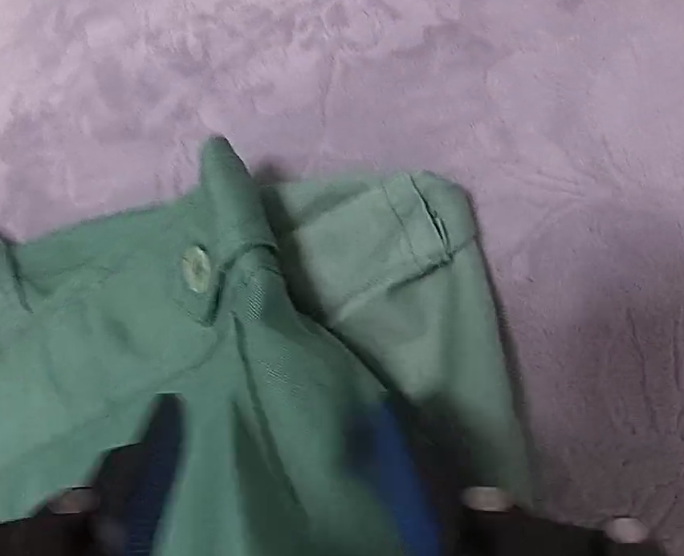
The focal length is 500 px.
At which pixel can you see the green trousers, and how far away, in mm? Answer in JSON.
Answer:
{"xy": [147, 343], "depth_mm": 166}

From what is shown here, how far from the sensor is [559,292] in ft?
0.436

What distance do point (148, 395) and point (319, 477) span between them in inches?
2.86

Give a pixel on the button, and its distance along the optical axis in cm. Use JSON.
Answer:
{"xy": [197, 267], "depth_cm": 15.5}

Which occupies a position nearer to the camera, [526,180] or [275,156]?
[526,180]

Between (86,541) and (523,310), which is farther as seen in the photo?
(523,310)

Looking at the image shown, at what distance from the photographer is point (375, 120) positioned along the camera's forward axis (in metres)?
0.155

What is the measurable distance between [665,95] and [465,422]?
11.4 cm

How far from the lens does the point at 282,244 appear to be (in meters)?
0.153

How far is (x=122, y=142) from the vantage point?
0.624 feet

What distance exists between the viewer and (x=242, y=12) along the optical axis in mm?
177

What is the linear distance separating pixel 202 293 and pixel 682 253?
0.147 metres

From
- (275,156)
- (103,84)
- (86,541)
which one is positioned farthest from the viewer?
(103,84)

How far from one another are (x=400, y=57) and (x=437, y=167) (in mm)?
41

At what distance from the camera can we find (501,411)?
5.05 inches

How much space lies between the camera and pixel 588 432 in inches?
4.99

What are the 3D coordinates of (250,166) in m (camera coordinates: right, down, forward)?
(-0.032, -0.039, 0.168)

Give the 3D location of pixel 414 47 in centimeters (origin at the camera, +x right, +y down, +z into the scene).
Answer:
(2.6, -7.6, 15.2)

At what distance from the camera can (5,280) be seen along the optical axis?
0.191 meters
